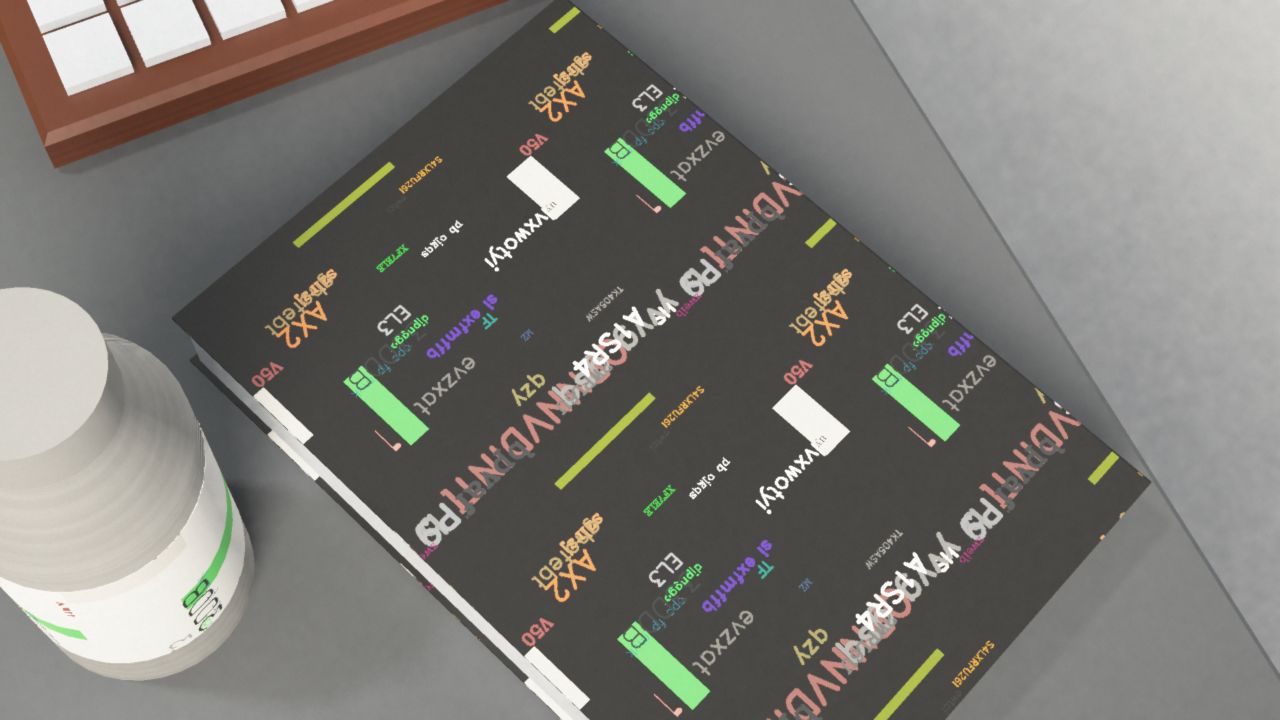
Does the bottle at (111,498) sit beyond the 50 centimetres mark from the camera? True or false?
false
Estimate the distance from the camera to the book at (653,407). In centimeters, please. Roughly is fine. Don't use digits.
thirty-seven centimetres
Tell me how far into the scene the spot at pixel (518,607) sits, measured from the camera. In centimeters, please. Roughly is fine. Don't use digits.
thirty-five centimetres
Depth estimate for the spot at pixel (1035,177), please. In centimeters, please. Roughly is fine. Don't use digits.
ninety-three centimetres
Estimate how far from the lens the spot at pixel (53,123) is. In centimeters, please. Roughly is fine. Don't use digits.
forty centimetres
